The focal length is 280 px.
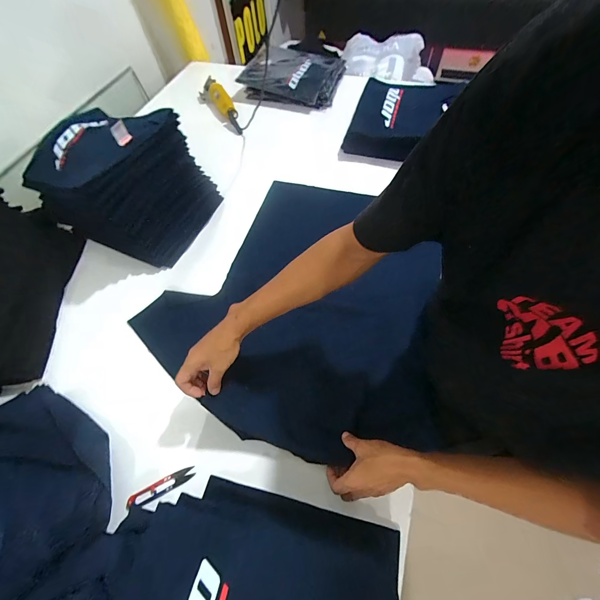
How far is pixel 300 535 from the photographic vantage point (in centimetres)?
46.1

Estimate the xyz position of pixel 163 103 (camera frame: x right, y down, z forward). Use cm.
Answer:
(-60.6, -87.7, 125.0)

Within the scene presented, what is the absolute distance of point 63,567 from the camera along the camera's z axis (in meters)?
0.418

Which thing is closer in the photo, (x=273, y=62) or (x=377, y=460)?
(x=377, y=460)

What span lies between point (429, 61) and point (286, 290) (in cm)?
220.5

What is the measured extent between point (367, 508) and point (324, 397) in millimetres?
195

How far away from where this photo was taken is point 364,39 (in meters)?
1.244

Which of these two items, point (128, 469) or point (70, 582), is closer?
point (70, 582)

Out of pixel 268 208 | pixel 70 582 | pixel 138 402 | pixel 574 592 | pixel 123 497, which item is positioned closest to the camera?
pixel 70 582

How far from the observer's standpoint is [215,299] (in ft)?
2.236

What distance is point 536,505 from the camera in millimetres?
321

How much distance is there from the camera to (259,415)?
1.781 ft

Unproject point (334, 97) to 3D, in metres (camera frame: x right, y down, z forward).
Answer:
(0.129, -0.765, 1.062)

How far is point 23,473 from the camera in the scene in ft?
1.627

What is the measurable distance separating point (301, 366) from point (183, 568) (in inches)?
14.56

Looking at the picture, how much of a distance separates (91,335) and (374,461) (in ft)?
2.274

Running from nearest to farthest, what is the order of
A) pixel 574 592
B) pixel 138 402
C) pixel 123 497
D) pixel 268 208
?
1. pixel 123 497
2. pixel 138 402
3. pixel 268 208
4. pixel 574 592

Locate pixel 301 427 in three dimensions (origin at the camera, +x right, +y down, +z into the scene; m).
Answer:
(0.003, 0.245, 0.541)

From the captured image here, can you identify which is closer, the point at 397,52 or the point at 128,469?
the point at 128,469

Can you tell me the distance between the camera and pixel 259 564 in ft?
1.413

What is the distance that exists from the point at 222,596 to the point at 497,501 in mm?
361

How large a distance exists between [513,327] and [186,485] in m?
0.576

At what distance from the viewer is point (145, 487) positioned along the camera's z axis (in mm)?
512
